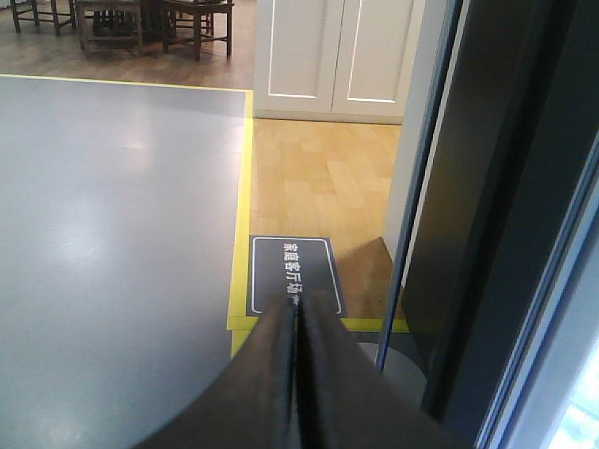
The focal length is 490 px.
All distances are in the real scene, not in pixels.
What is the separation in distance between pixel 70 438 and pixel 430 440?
50.08 inches

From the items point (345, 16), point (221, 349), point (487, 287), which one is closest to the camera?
point (487, 287)

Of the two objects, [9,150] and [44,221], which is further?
[9,150]

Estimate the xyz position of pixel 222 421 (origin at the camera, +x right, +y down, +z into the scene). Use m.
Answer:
(-0.010, 0.026, 0.067)

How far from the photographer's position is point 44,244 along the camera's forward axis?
1762 millimetres

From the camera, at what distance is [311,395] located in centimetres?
8.5

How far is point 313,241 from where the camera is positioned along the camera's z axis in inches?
73.71

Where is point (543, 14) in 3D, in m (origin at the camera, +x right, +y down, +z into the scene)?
(0.159, -0.137, 0.320)

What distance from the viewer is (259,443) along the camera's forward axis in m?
0.061

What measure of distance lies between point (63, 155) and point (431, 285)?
75.68 inches

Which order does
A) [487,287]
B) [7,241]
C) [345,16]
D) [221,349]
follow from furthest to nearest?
[345,16]
[7,241]
[221,349]
[487,287]

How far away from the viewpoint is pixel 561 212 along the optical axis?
0.337 meters

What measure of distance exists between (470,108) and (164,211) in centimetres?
132.6

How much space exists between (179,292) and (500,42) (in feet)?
3.750

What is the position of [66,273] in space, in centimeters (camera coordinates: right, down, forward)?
(-76.6, 16.1, 162.8)

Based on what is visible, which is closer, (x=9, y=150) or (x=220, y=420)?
(x=220, y=420)

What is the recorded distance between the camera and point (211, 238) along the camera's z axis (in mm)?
1848

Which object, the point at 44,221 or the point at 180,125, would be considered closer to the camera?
the point at 44,221

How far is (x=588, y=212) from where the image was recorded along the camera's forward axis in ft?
1.084

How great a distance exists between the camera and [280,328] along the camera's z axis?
0.314 feet

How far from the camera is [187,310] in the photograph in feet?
4.941

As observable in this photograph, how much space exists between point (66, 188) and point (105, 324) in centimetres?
92.7

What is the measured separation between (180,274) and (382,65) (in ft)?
6.497
